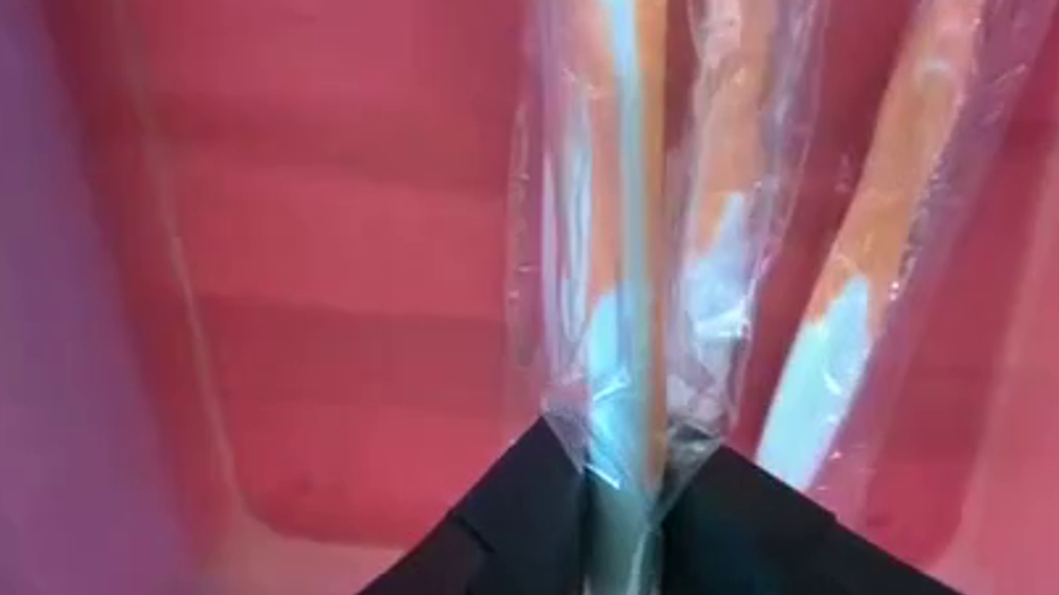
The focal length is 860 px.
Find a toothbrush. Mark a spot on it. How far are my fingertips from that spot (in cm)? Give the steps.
Where the fingertips would meet: pixel (616, 446), depth ~ 11.0 cm
Toothbrush: pixel (936, 75), depth ~ 14.2 cm
Ahead = object depth - fingertip depth = 14.2 - 11.0 = 3.2 cm
Right of the fingertips ~ 5.7 cm
Down from the fingertips ~ -5.6 cm
Total distance = sqrt(ahead**2 + right**2 + down**2) = sqrt(3.2**2 + 5.7**2 + (-5.6)**2) = 8.6 cm
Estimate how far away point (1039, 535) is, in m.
0.182
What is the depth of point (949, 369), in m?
0.167
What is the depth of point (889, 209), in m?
0.152
